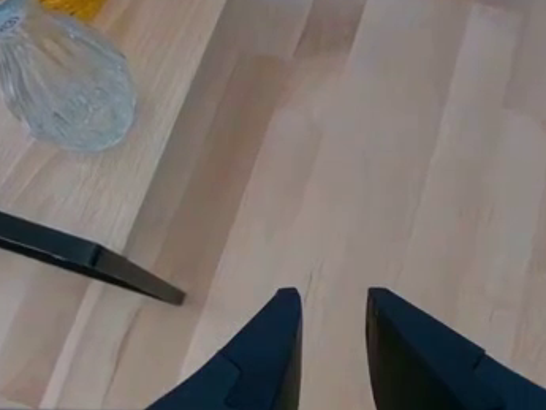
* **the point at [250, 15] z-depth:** 48.0 centimeters
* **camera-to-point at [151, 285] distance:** 32.2 centimeters
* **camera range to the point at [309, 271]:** 40.6 centimeters
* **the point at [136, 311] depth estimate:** 40.3 centimeters
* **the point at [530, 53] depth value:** 45.3 centimeters
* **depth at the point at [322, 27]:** 47.2 centimeters
